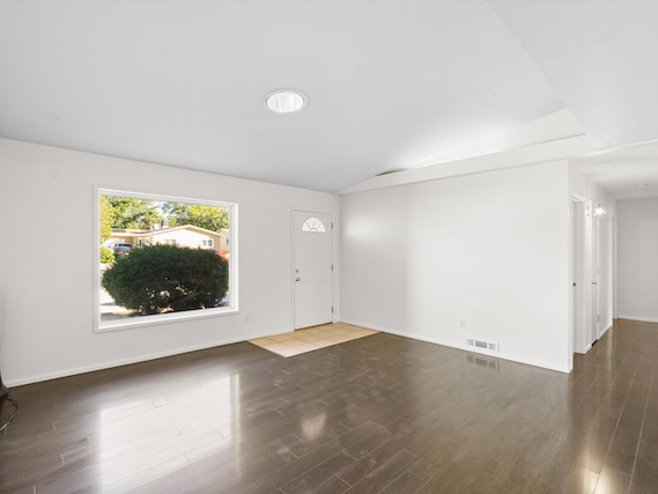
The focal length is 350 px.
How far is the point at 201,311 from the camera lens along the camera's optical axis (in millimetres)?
4851

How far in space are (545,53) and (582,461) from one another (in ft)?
8.00

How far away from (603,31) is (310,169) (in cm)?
380

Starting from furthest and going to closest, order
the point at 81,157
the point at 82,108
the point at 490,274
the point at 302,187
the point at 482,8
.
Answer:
1. the point at 302,187
2. the point at 490,274
3. the point at 81,157
4. the point at 82,108
5. the point at 482,8

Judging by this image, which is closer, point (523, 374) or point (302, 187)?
point (523, 374)

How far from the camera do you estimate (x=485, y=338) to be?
4.56m

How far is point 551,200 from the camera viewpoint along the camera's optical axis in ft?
13.1

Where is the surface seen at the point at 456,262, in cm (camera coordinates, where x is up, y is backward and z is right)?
(-21, -485, 177)

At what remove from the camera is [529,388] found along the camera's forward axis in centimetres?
343

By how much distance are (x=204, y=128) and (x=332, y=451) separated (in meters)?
3.16

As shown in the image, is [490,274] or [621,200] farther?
[621,200]

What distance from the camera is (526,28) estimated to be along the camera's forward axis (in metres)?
1.54

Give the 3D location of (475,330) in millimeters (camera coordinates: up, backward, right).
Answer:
(-1110, -4650, 1952)

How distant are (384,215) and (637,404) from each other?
371 centimetres

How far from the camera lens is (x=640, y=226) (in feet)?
21.8

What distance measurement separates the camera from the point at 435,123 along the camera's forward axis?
381cm

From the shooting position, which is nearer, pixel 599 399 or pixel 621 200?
pixel 599 399

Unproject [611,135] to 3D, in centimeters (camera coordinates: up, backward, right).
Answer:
(94, -299, 239)

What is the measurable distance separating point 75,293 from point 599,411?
16.7ft

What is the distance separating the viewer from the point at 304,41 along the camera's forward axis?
2417 mm

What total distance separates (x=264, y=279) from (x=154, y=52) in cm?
353

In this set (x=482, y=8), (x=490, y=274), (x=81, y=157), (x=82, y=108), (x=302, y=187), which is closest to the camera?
(x=482, y=8)

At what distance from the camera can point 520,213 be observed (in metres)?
4.25
